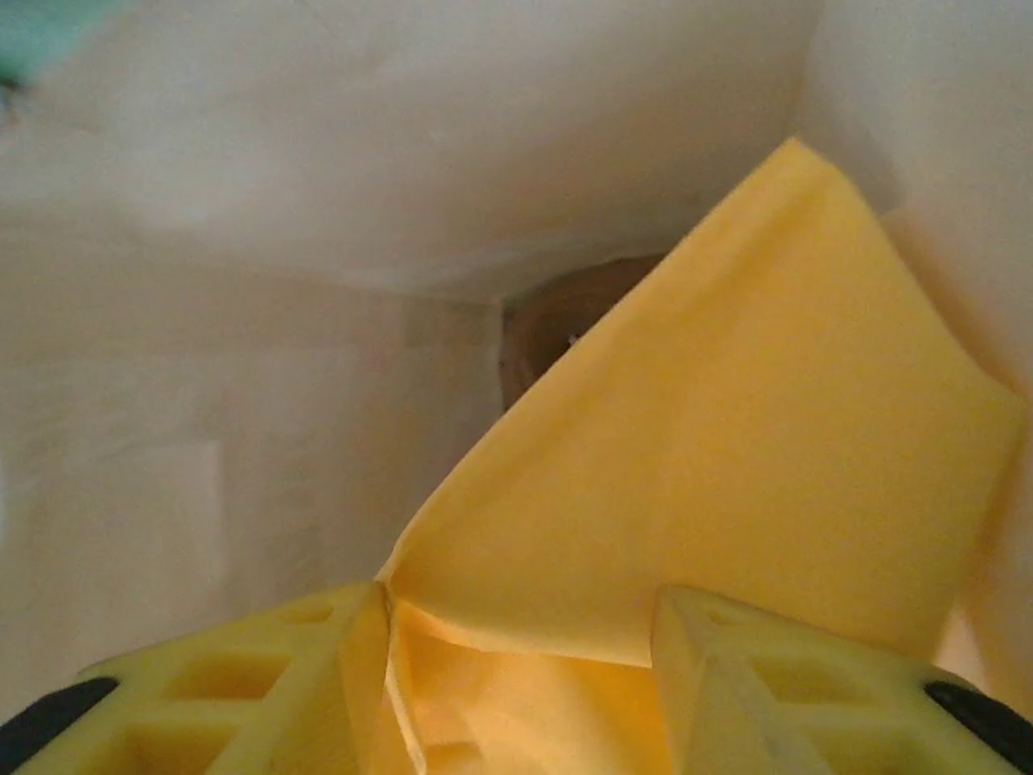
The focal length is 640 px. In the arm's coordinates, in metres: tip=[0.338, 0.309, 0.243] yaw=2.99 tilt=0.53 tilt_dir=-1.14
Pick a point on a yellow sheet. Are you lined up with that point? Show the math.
Yellow sheet: at (759, 420)
Going straight down, the gripper lands at: (522, 614)
Offset right in the picture ≈ 0.032 m
Offset up in the picture ≈ 0.029 m
Picture right, in the arm's axes = (cos(yaw), sin(yaw)) = (cos(2.99), sin(2.99)) = (-0.989, 0.151)
Picture up, in the arm's axes = (-sin(yaw), cos(yaw)) = (-0.151, -0.989)
Move = offset right * picture right + offset up * picture up = 0.032 * (-0.989, 0.151) + 0.029 * (-0.151, -0.989) = (-0.036, -0.024) m
Target = tip + move = (0.338, 0.309) + (-0.036, -0.024) = (0.302, 0.285) m
Length of the move = sqrt((-0.036)^2 + (-0.024)^2) = 0.043 m
Lined up (within 0.02 m)? 0.043 >= 0.02, so no
